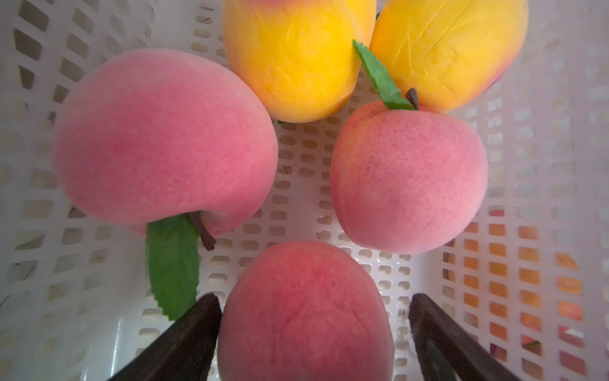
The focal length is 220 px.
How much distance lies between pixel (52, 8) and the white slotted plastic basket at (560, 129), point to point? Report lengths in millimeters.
approx 223mm

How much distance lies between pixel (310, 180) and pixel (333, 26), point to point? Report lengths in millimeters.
approx 80mm

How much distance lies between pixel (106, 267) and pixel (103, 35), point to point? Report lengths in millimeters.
approx 94mm

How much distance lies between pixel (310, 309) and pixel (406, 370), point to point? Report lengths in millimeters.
approx 135mm

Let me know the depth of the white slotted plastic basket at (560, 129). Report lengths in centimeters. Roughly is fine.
Approximately 11cm.

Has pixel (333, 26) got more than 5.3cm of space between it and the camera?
Yes

